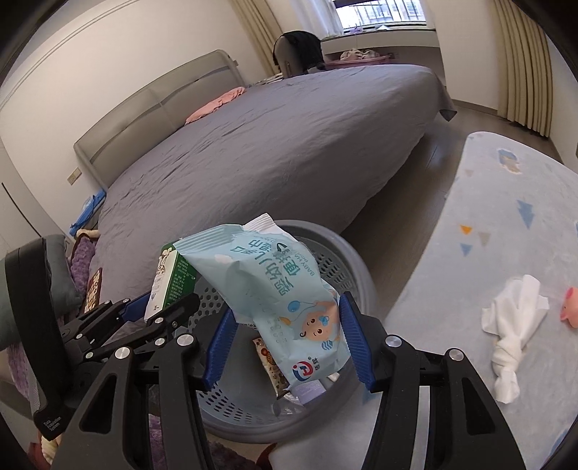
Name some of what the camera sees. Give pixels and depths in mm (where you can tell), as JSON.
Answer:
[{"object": "small pink toy", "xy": [570, 310]}, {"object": "light blue plastic wet-wipe packet", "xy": [274, 289], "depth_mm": 107}, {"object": "printed snack wrapper", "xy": [270, 364]}, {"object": "pale blue patterned mat", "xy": [505, 216]}]

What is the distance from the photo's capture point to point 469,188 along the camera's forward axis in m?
0.23

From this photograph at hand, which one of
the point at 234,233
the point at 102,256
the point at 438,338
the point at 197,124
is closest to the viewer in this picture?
the point at 234,233

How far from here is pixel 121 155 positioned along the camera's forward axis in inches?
59.71

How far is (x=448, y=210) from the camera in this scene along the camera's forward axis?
0.743 feet

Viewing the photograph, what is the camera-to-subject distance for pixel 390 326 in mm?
177

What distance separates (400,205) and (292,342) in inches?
36.99

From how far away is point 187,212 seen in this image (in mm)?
403

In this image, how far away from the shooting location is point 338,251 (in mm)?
229

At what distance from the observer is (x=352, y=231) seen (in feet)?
2.88

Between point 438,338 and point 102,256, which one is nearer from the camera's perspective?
point 438,338

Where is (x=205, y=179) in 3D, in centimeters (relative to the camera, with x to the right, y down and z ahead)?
(-19.4, -15.3, 46.4)

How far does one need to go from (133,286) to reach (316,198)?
0.42 metres

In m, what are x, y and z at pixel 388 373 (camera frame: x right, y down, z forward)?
(0.034, 0.043, 0.062)

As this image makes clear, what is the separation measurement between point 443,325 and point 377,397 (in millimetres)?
85

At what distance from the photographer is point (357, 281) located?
19.3 centimetres

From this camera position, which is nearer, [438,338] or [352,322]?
[352,322]

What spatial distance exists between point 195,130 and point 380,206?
1181mm
